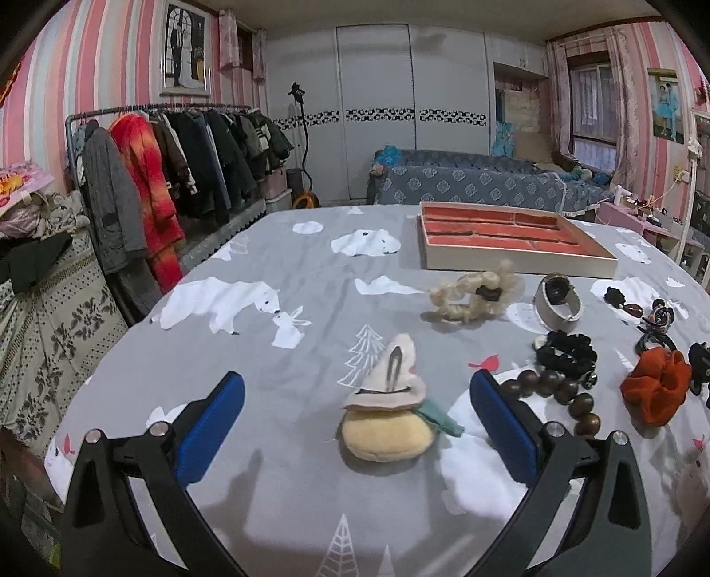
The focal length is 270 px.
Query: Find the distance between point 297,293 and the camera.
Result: 32.7 centimetres
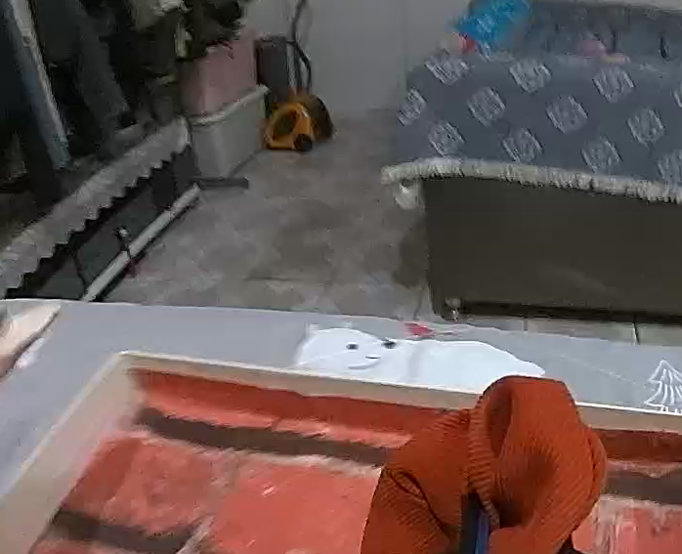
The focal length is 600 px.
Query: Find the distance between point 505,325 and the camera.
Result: 160.9 centimetres
